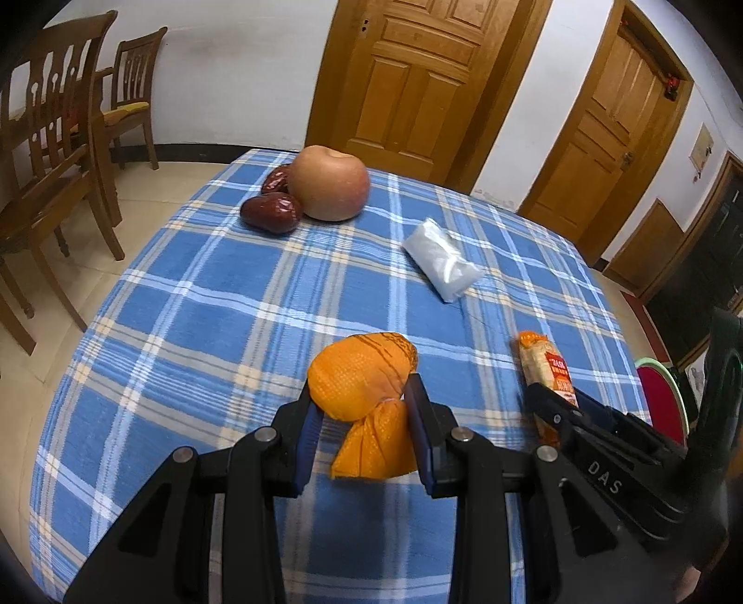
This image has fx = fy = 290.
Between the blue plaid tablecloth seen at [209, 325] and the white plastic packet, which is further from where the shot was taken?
The white plastic packet is more distant.
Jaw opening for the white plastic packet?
Best guess: 34mm.
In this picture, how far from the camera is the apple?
The camera is 211mm from the apple.
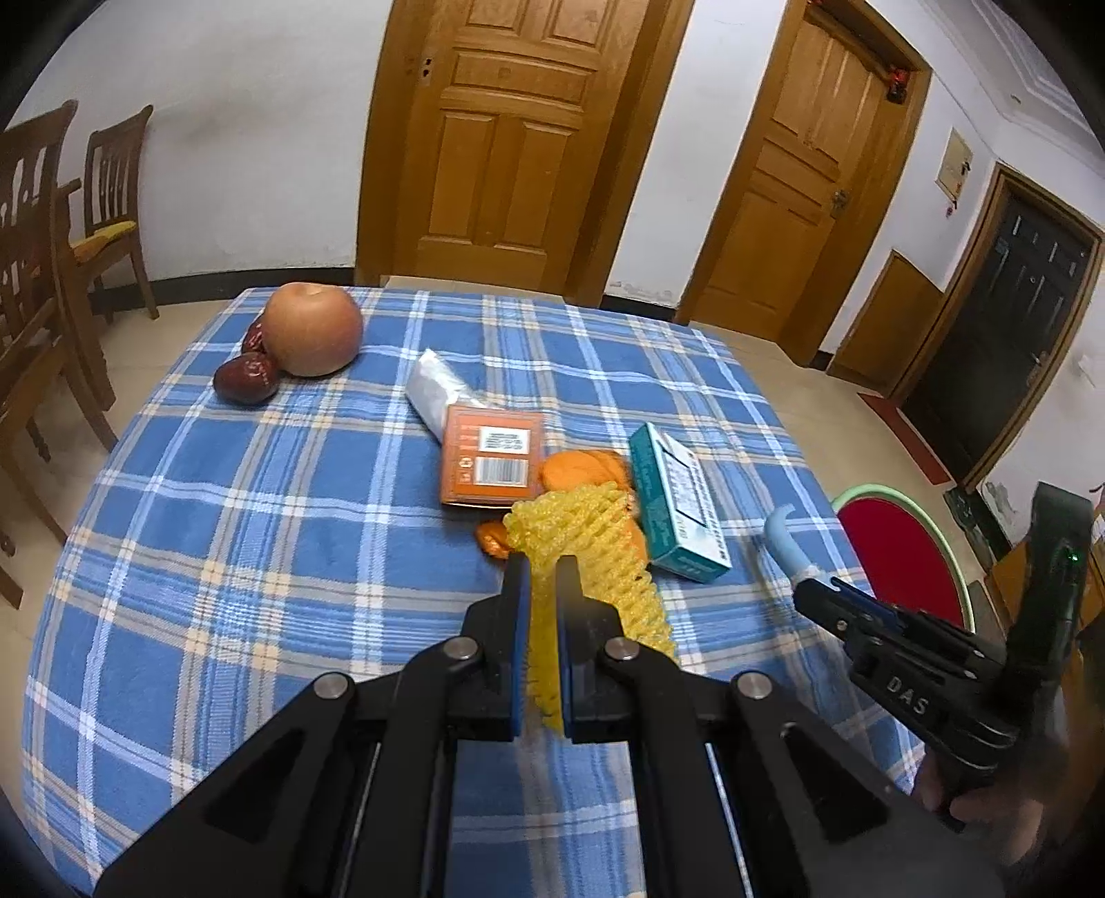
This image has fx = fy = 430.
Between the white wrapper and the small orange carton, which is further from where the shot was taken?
The white wrapper is more distant.
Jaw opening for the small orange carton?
Best guess: 45mm.
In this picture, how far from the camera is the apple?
The camera is 236mm from the apple.
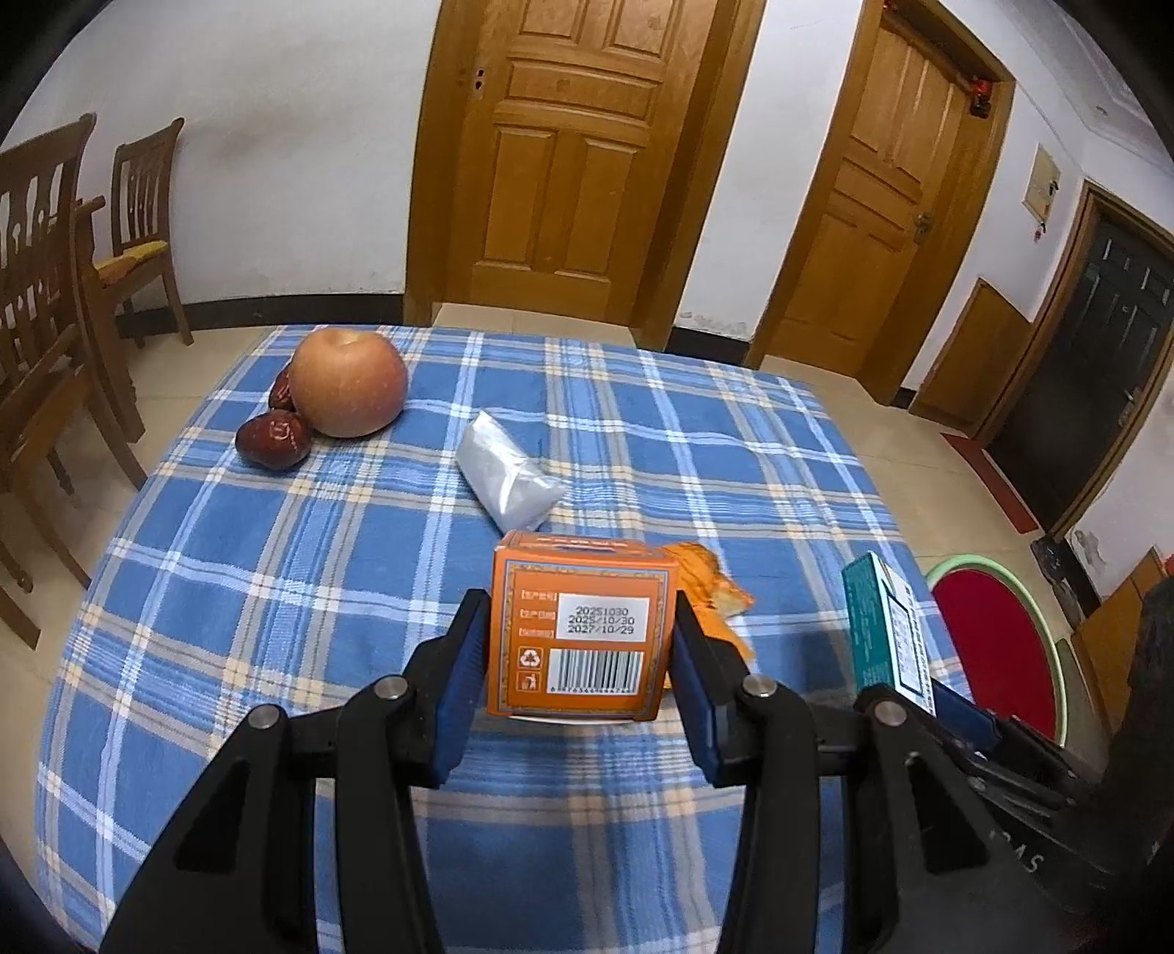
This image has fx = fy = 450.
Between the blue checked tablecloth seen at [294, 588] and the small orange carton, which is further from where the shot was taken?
The blue checked tablecloth is more distant.
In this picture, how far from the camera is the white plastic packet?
The camera is 217mm from the white plastic packet.
